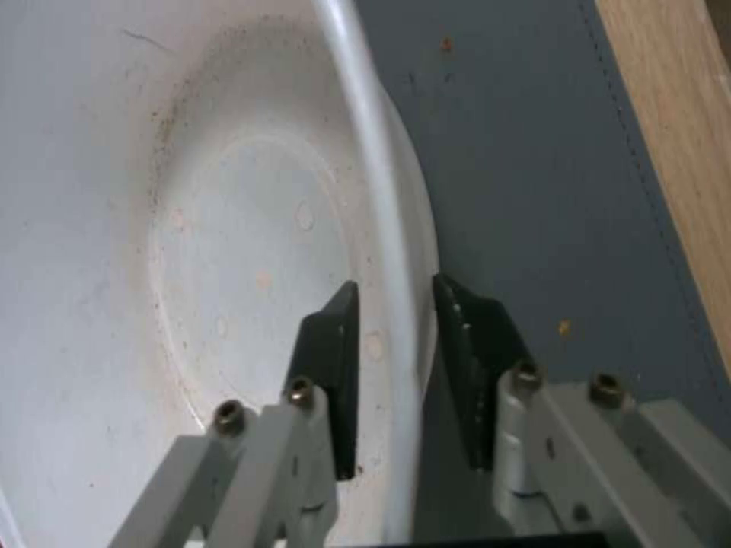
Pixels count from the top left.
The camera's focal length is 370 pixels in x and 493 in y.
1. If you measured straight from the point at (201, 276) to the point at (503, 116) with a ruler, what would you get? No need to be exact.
17 cm
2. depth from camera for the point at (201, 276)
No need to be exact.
21 cm
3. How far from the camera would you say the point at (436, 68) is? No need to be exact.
19 cm
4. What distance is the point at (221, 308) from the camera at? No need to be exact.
21 cm
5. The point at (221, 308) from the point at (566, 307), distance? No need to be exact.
18 cm
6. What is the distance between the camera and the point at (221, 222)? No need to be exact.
20 cm
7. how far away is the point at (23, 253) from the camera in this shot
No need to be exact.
18 cm
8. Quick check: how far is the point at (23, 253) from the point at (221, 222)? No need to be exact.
10 cm
